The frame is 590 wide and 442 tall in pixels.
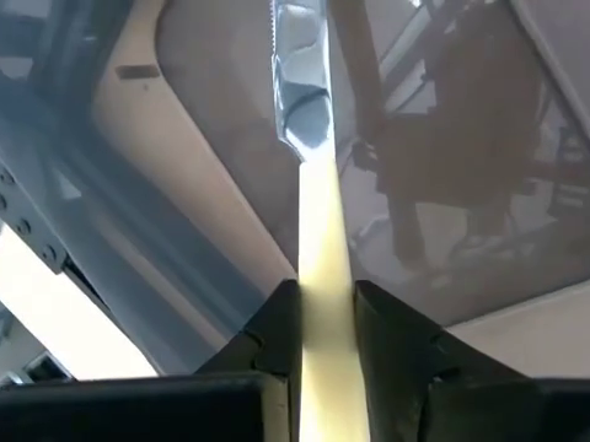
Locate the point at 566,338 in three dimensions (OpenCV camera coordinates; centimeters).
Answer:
(10.1, 4.4, 14.7)

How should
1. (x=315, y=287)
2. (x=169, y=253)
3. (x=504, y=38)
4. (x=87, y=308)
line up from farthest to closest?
(x=87, y=308) → (x=169, y=253) → (x=504, y=38) → (x=315, y=287)

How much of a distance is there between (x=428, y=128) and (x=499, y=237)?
4.7 cm

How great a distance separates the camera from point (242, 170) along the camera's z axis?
0.18m

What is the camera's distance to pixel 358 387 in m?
0.10

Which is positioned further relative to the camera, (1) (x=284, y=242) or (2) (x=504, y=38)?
(1) (x=284, y=242)

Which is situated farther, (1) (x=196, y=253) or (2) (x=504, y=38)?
(1) (x=196, y=253)

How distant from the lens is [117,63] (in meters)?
0.18

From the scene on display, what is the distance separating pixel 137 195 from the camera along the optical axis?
0.19 meters

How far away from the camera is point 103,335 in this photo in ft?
0.87

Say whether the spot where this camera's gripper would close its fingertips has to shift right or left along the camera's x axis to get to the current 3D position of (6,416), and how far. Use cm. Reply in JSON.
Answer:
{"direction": "left", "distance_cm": 3.5}

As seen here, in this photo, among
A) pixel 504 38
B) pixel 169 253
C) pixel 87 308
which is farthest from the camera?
pixel 87 308

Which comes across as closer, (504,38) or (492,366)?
(492,366)

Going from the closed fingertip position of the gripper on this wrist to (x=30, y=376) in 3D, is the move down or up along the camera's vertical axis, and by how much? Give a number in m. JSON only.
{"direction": "down", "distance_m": 0.589}

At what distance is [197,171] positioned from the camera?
18.7cm

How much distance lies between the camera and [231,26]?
0.15 meters

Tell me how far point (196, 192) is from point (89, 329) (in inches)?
5.95

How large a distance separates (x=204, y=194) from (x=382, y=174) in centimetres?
8.6

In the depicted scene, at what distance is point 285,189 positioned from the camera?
0.566 feet

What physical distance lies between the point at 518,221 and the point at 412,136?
0.156 ft

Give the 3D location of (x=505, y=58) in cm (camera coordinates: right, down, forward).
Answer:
(6.6, -5.1, 12.4)

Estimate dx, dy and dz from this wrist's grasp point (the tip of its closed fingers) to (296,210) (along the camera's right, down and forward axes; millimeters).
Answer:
(-8, -25, 64)

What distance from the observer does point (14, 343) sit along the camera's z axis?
194.0 cm

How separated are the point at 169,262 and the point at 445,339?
0.474 feet

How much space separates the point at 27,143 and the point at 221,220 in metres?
0.09

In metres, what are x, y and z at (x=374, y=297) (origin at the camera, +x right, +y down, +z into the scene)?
(0.018, 0.018, 0.093)

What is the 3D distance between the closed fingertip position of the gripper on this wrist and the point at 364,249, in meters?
0.06
